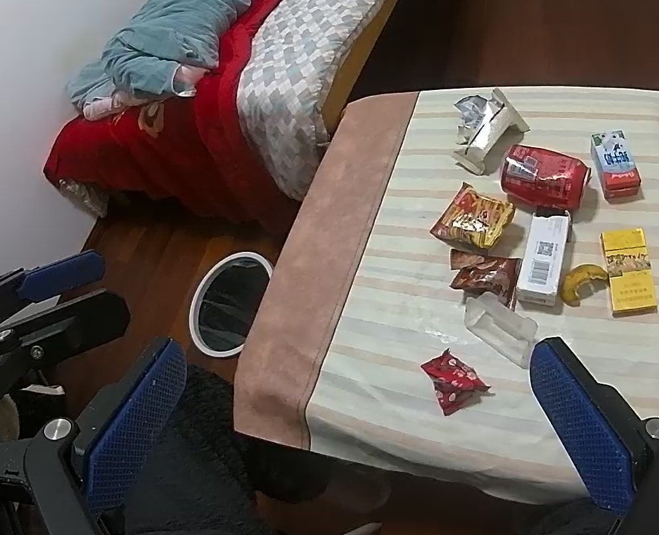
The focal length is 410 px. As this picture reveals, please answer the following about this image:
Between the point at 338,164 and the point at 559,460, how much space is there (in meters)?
0.561

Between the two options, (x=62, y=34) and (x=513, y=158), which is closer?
(x=513, y=158)

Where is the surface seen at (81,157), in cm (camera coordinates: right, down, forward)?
(-105.6, -42.8, 146.2)

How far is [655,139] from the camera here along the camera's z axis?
43.0 cm

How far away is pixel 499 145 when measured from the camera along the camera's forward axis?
54.9 centimetres

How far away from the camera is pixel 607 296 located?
1.295 feet

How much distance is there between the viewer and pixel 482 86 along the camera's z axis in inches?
48.12

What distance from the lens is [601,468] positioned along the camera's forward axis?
0.230 ft

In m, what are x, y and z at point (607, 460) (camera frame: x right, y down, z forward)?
(0.060, 0.045, 0.069)

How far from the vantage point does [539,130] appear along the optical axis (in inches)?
21.07

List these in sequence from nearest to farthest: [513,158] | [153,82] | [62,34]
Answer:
[513,158] → [153,82] → [62,34]

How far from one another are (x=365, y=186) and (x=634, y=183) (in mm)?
403

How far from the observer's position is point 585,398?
0.268 ft

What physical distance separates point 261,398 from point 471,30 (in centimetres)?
155.1

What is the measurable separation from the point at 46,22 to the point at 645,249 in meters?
2.363

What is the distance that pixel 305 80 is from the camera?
0.804 metres

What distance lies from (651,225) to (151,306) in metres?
1.529

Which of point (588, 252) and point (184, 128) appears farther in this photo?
point (184, 128)

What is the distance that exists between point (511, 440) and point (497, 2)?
176.6cm

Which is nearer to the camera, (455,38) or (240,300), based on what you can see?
(240,300)

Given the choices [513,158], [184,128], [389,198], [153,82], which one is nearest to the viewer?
[513,158]

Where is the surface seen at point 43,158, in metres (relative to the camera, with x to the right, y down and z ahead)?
(-1.392, -0.473, 1.586)

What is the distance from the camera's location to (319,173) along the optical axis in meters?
0.702
